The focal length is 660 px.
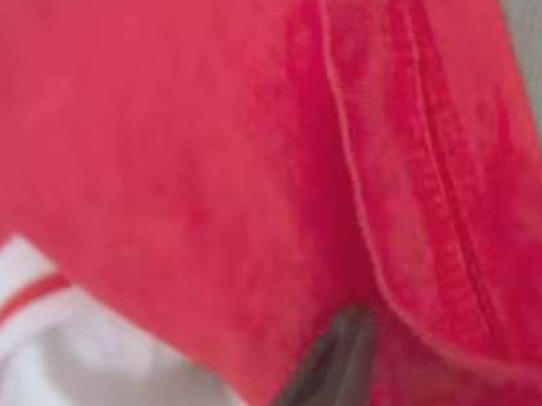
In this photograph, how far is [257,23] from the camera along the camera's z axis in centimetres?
11.6

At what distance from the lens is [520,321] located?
100mm

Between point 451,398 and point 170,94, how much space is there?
0.068m

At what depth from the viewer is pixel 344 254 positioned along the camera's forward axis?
112mm

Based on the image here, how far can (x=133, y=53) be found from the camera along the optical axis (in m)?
0.123

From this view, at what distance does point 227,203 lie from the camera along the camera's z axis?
0.379 ft

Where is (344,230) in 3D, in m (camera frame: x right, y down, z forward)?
(0.012, 0.005, 0.112)

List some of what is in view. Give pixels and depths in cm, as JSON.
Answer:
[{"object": "stitched double hem", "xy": [431, 174], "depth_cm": 10.7}]

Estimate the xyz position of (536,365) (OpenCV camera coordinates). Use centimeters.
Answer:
(4.0, 2.6, 9.7)

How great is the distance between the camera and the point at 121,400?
0.393 feet

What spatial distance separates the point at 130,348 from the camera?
4.86 inches

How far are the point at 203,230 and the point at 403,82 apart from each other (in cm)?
4.0

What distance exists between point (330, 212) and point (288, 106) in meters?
0.019

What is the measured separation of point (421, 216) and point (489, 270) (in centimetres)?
1.4

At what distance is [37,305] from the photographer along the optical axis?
0.128m
